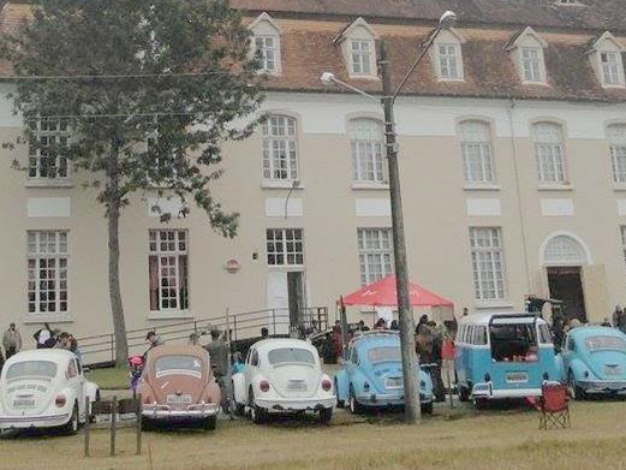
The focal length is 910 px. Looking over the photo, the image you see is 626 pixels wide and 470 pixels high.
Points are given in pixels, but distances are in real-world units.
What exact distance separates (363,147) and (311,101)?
2.45m

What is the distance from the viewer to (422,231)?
102 ft

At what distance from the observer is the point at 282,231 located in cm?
2990

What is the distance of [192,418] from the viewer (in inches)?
629

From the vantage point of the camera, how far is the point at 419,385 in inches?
714

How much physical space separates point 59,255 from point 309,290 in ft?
26.2

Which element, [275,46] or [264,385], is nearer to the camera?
[264,385]

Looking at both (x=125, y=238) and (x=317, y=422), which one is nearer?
(x=317, y=422)

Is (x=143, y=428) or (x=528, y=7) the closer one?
(x=143, y=428)

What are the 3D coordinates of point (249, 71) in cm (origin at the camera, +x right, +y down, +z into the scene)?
(-181, -462, 2558)

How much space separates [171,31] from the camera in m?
24.2

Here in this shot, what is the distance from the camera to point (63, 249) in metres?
27.6

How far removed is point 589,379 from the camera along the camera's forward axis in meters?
19.4

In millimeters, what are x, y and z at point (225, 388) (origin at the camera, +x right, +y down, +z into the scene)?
(-1803, 3134, 18569)

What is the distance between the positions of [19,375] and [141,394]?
222 cm

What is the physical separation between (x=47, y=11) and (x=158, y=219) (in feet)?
24.2

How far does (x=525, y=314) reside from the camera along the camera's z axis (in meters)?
18.5

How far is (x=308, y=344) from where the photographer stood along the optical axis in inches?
699

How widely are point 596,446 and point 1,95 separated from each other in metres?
21.3

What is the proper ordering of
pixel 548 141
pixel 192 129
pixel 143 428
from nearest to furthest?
pixel 143 428
pixel 192 129
pixel 548 141

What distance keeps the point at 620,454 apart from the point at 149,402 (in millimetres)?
7926

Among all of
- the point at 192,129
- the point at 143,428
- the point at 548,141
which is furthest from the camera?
the point at 548,141

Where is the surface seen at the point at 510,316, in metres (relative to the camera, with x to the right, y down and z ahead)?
(3.89, 1.62, 18.34)
